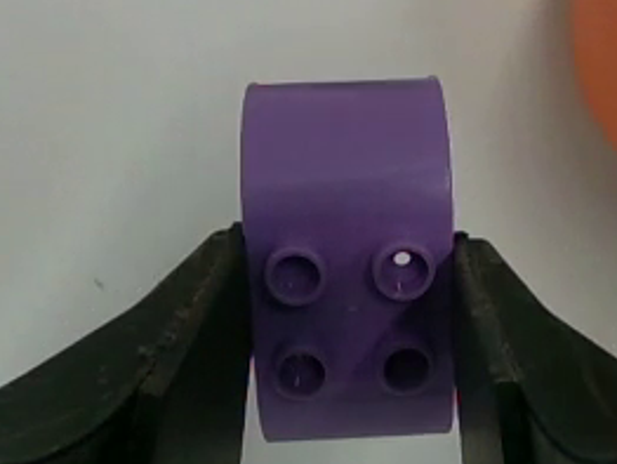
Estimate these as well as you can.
[request] What is the direct line distance between the surface at (20, 147) and the surface at (231, 182)? Answer in a sentence.
[reply] It's about 2.9 inches.
[request] What is the direct line distance between the surface at (509, 168) and the surface at (302, 401)? Answer in a sentence.
[reply] It's about 7.8 inches.
[request] What is the direct line distance between the surface at (274, 128) and the surface at (481, 302)? Answer in a sentence.
[reply] It's about 2.0 inches.
[request] At what distance from the camera does the surface at (20, 147) appear? Tell me briefly.
[reply] Depth: 12.8 inches.
[request] What's the range from the camera to the surface at (231, 182)? Tell me briefly.
[reply] 13.0 inches or so.
[request] From this vantage point, how far off is the surface at (425, 462)? Tell me briefly.
[reply] Around 14.3 inches.
[request] Compute the depth of the surface at (509, 168) in camera coordinates. Tell me briefly.
[reply] About 13.0 inches from the camera.
[request] I need to know which is nearer the camera, the surface at (302, 401) or the surface at (481, 302). Tell me briefly.
[reply] Looks like the surface at (481, 302).
